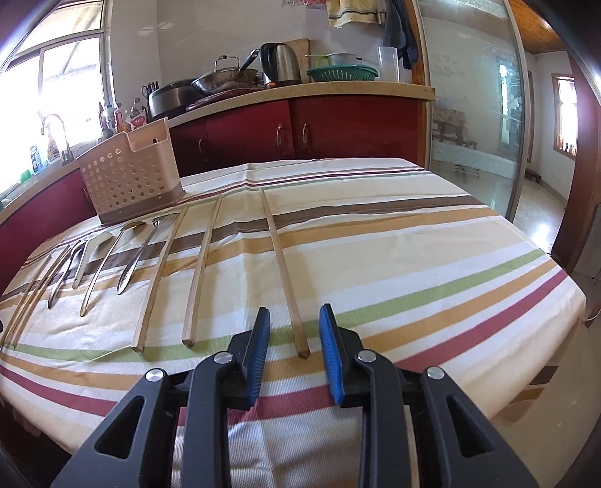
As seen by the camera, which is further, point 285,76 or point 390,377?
point 285,76

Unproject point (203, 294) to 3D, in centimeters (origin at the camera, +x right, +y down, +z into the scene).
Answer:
(-6.5, 2.7, 15.6)

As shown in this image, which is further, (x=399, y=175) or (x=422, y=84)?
(x=422, y=84)

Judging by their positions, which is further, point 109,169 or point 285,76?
point 285,76

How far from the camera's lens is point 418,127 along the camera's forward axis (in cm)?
49.3

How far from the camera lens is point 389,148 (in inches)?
22.44

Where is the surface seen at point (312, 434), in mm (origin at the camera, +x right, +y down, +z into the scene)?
(8, 76, 77)

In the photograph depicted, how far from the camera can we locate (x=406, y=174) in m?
0.336

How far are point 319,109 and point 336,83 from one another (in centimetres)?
9.9

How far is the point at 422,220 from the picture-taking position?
20.9cm

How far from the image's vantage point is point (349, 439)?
0.073 metres

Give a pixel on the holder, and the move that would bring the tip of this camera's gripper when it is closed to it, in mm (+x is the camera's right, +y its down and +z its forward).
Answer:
(130,180), offset (-264, -160, 158)

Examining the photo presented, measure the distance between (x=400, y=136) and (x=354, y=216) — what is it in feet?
1.616

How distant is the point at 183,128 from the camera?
761 mm

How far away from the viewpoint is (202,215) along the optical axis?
0.270 metres

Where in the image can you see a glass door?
[473, 113]

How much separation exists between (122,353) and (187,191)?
333 mm

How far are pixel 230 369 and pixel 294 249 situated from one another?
128 mm

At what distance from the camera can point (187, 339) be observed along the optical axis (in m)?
0.121
